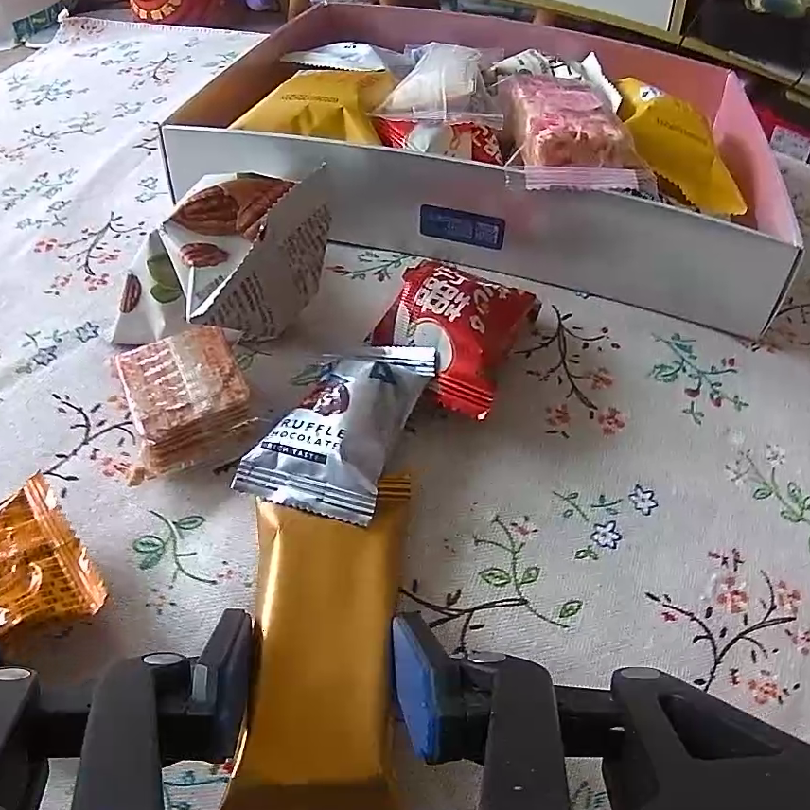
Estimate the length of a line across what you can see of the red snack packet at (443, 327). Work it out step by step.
Actual size ≈ 3.7 cm
Opposite edges: (393, 303), (504, 357)
Size in pixels = √((504 − 393)² + (357 − 303)²) = 123 px
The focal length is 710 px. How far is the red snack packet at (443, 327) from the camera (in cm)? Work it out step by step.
Depth = focal length × actual size ÷ size in pixels = 710 × 3.7 ÷ 123 = 21.4 cm
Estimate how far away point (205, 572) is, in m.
0.18
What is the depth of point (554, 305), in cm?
24.7
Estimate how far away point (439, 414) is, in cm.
21.5
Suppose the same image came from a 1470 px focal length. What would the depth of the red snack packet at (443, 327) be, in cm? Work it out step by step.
Depth = focal length × actual size ÷ size in pixels = 1470 × 3.7 ÷ 123 = 44.2 cm
